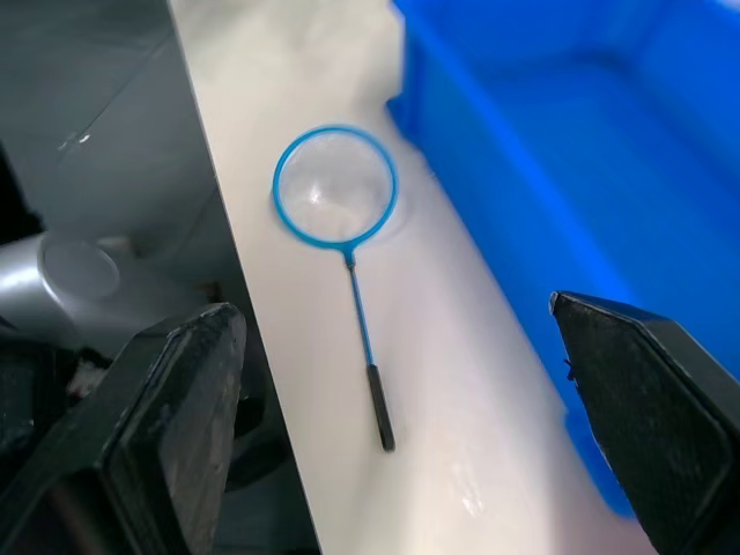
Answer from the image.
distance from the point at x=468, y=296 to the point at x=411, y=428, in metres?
around 0.076 metres
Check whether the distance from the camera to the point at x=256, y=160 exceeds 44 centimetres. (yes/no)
no
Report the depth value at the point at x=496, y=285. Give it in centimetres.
around 24.7 centimetres
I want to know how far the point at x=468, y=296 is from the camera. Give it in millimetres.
around 242 millimetres
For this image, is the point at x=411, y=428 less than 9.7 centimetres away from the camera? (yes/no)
no
